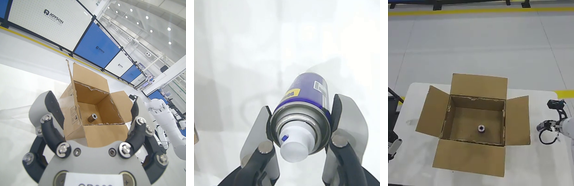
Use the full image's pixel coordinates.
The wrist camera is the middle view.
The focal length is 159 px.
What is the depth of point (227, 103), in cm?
24.9
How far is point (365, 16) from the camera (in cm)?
17.0
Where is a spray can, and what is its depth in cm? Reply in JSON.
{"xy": [307, 90], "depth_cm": 11.9}
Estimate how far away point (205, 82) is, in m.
0.24
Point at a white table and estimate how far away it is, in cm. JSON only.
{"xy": [331, 9], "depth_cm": 17.3}
